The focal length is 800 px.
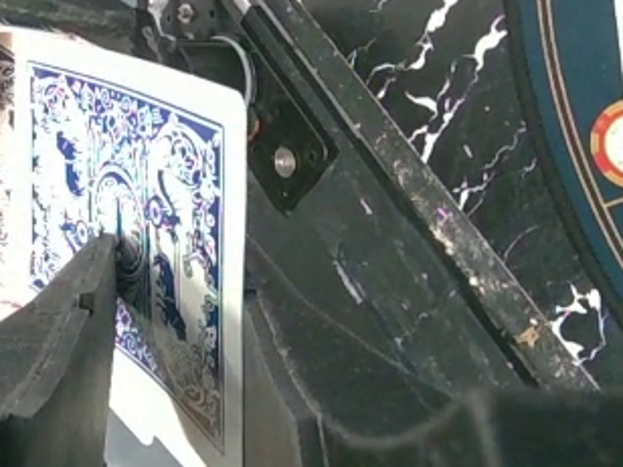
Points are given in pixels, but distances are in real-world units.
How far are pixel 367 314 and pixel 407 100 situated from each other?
14.2cm

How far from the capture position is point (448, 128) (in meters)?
0.45

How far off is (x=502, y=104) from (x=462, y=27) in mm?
47

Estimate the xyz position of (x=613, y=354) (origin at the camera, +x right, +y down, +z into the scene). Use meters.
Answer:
(0.141, 0.056, 0.411)

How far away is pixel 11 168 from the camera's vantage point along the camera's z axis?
0.556ft

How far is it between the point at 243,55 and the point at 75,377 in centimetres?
47.6

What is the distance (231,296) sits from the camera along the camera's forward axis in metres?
0.12

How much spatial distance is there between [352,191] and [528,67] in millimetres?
147

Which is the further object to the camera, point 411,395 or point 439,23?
point 439,23

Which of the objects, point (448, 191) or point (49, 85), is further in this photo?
point (448, 191)

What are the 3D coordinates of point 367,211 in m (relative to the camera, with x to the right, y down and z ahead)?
(0.034, -0.015, 0.511)

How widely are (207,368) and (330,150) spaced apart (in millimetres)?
400

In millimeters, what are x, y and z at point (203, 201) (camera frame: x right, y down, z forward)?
(-16, -5, 120)

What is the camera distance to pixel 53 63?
0.15m

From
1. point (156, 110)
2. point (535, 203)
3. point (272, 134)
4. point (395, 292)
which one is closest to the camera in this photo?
point (156, 110)

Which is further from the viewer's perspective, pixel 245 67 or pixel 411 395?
pixel 245 67

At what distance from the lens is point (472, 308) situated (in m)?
0.47

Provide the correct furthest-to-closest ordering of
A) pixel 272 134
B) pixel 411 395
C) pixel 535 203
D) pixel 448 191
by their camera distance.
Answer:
pixel 272 134 → pixel 448 191 → pixel 535 203 → pixel 411 395

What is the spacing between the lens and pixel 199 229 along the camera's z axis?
0.402 feet

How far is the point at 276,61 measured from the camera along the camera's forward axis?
54.4cm

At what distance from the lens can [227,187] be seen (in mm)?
115

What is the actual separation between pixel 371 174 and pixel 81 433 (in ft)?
1.38

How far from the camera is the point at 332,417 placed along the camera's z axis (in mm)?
70
